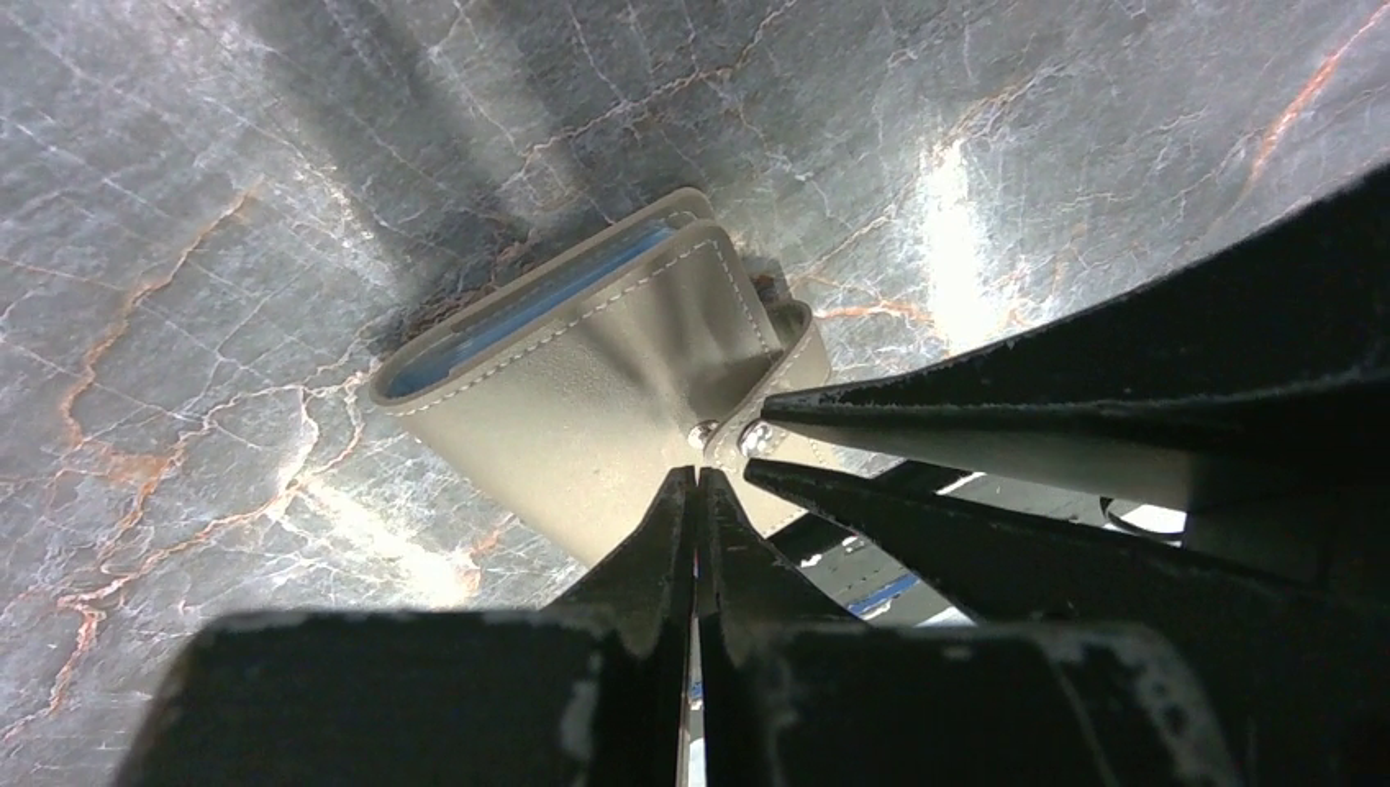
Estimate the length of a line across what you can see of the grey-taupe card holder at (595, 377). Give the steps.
Real size: about 8.4 cm
Edges: (489, 494), (809, 312)
Size in pixels = sqrt((809 - 489)^2 + (494 - 312)^2) = 368 px
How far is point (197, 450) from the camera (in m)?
0.144
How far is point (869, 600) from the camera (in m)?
0.316
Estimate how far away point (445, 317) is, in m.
0.144
